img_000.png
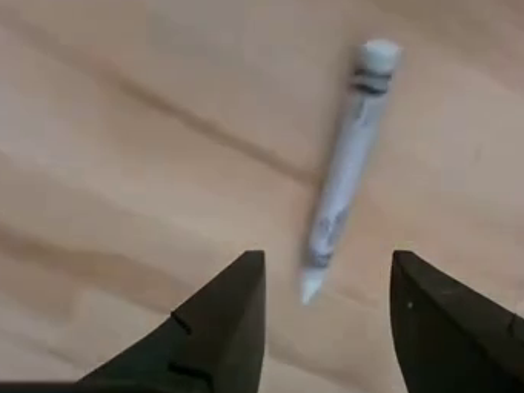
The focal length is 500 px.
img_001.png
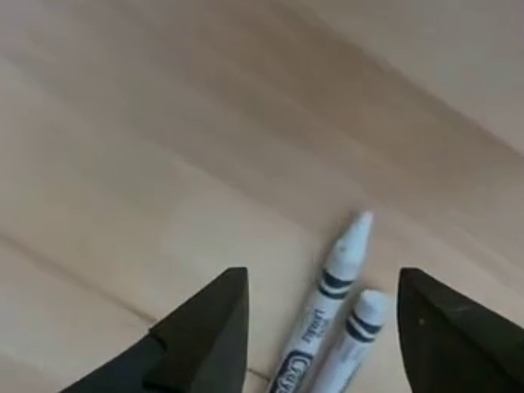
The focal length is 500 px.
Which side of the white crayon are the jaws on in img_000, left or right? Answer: Left
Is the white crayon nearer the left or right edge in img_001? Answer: Right
